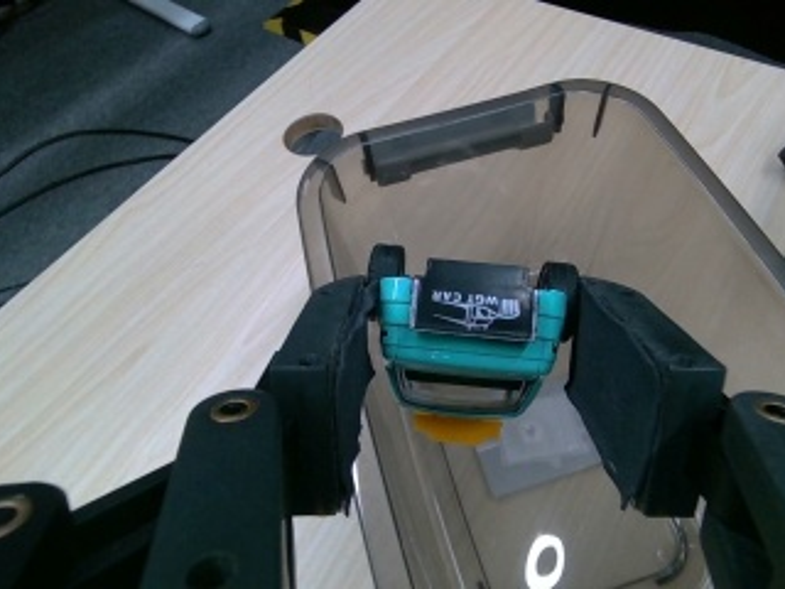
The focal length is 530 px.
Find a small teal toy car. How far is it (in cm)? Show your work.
Pixel: (472, 325)
Opposite edges: (381, 326), (557, 346)
Size in the image = √((557 - 381)² + (346 - 326)²) = 177 px
Real size ≈ 3.5 cm
Depth = focal length · real size / size in the image = 530 · 3.5 / 177 = 10.5 cm
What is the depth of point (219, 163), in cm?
42.9
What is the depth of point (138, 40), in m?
1.671
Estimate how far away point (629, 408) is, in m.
0.081
